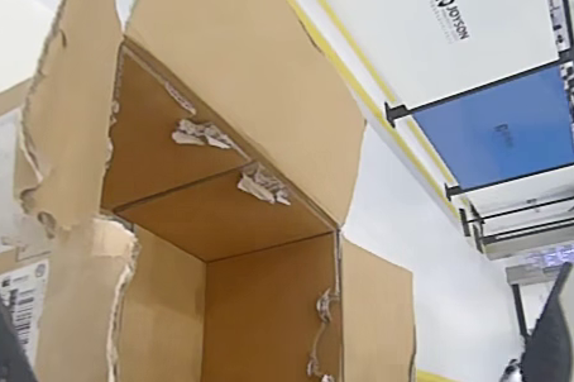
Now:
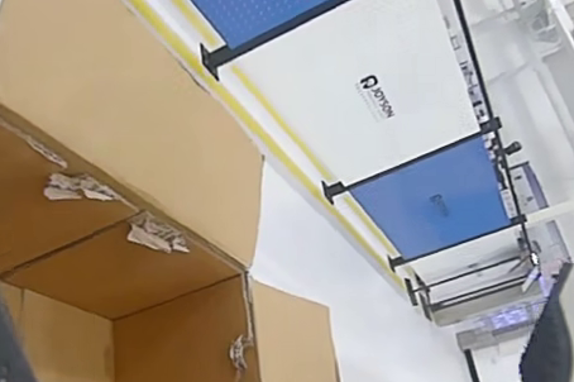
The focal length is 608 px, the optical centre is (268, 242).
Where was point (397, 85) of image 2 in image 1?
[475, 4]
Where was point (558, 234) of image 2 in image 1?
out of view
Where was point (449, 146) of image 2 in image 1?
[522, 73]
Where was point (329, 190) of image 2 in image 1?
[391, 112]
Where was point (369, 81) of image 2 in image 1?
out of view
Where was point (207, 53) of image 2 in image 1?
out of view
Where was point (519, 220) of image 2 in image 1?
out of view
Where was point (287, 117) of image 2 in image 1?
[356, 33]
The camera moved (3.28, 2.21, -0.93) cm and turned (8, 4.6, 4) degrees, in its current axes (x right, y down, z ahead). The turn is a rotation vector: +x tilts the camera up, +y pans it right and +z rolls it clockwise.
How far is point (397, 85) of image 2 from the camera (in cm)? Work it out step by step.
Same point in image 1: (475, 4)
Lens distortion: small
Without the rotation = (475, 4) rotated by (-8, -4.6, -4) degrees = (401, 90)
Parallax in y = 90 − 85 = 5 px, too small to triangulate
Depth ≈ 311.8 cm
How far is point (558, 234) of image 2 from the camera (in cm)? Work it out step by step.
Same point in image 1: out of view, so can't triangulate
Depth ≈ 576.9 cm
